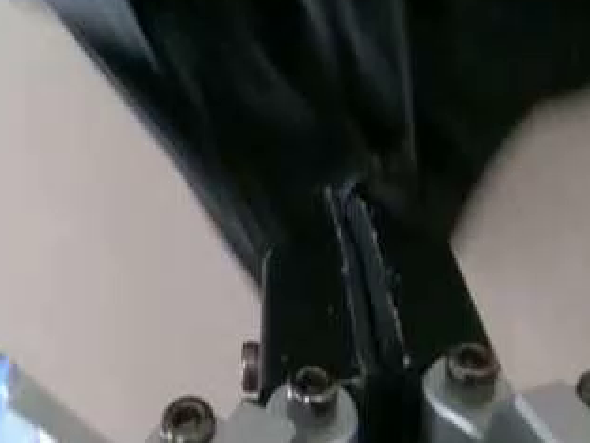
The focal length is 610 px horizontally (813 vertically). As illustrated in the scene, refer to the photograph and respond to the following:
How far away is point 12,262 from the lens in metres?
0.587

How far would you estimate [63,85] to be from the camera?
0.464 meters

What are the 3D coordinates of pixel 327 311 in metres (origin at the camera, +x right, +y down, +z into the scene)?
(0.006, 0.012, 0.110)

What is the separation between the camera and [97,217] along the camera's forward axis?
531 millimetres

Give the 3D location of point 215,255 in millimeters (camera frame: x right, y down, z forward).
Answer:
(-69, 21, 523)

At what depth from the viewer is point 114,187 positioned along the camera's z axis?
50.8cm

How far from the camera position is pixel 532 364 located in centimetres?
50.7

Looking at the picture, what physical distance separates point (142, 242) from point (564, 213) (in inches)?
13.28

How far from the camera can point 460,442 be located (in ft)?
0.297

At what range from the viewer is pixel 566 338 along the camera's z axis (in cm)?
48.6

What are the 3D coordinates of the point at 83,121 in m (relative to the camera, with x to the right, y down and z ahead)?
(-0.167, -0.059, 0.477)

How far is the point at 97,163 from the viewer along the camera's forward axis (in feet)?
1.630

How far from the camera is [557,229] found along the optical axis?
0.436 m
